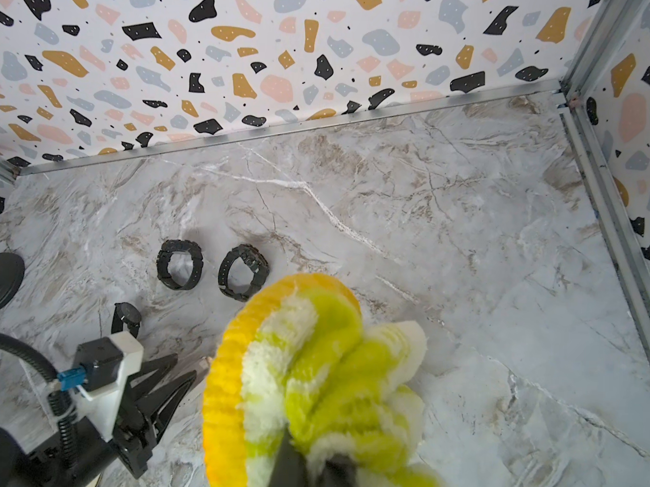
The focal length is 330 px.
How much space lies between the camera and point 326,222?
530mm

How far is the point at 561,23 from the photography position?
1.613 ft

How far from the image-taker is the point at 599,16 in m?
0.47

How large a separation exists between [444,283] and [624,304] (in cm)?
20.4

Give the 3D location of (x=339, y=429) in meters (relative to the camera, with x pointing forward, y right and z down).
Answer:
(0.079, 0.003, 0.042)

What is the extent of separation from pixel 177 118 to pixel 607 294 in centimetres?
74.6

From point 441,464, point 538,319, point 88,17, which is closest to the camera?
point 441,464

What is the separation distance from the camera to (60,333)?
1.780 feet

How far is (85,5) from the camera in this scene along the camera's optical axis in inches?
18.17

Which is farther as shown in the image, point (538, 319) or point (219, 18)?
point (219, 18)

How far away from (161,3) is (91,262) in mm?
429

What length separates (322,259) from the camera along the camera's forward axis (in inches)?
19.87

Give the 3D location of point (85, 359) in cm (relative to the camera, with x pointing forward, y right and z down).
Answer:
(27.2, -20.8, 9.4)

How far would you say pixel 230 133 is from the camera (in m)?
0.67

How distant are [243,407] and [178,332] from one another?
0.47 meters

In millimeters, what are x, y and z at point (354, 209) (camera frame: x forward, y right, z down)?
(529, 45, -51)

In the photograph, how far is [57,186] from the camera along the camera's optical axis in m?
0.69

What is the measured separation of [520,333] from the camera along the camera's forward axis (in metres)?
0.42

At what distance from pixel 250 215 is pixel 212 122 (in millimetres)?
230

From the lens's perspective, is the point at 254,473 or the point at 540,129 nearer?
the point at 254,473

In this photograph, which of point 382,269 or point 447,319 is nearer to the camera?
point 447,319

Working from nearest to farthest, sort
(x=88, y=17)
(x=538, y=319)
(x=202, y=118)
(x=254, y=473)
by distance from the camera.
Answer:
(x=254, y=473) < (x=538, y=319) < (x=88, y=17) < (x=202, y=118)

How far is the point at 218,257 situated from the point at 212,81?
11.59 inches
